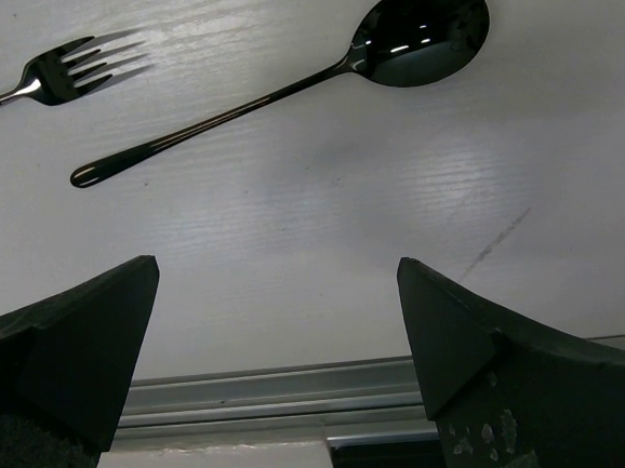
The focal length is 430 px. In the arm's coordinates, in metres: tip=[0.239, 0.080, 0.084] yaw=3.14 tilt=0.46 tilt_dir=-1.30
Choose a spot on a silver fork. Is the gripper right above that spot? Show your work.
Silver fork: pixel (52, 76)
Spot straight below the gripper: (300, 190)
Offset right in the image ~ -0.118 m
Offset up in the image ~ 0.055 m
Image right, in the arm's axes = (cos(yaw), sin(yaw)) = (cos(3.14), sin(3.14)) = (-1.000, 0.002)
Image up, in the arm's axes = (-sin(yaw), cos(yaw)) = (-0.002, -1.000)
Move = offset right * image right + offset up * image up = -0.118 * (-1.000, 0.002) + 0.055 * (-0.002, -1.000) = (0.118, -0.055) m
Goal = tip + move = (0.239, 0.080) + (0.118, -0.055) = (0.357, 0.025) m
Length of the move = sqrt(0.118**2 + (-0.055)**2) = 0.130 m
Lined up (within 0.02 m)? 0.130 >= 0.02, so no
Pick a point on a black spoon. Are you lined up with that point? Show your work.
Black spoon: pixel (427, 29)
Spot straight below the gripper: (300, 190)
Offset right in the image ~ 0.051 m
Offset up in the image ~ 0.076 m
Image right, in the arm's axes = (cos(yaw), sin(yaw)) = (cos(3.14), sin(3.14)) = (-1.000, 0.002)
Image up, in the arm's axes = (-sin(yaw), cos(yaw)) = (-0.002, -1.000)
Move = offset right * image right + offset up * image up = 0.051 * (-1.000, 0.002) + 0.076 * (-0.002, -1.000) = (-0.051, -0.076) m
Goal = tip + move = (0.239, 0.080) + (-0.051, -0.076) = (0.188, 0.004) m
Length of the move = sqrt((-0.051)**2 + (-0.076)**2) = 0.092 m
Lined up (within 0.02 m)? 0.092 >= 0.02, so no
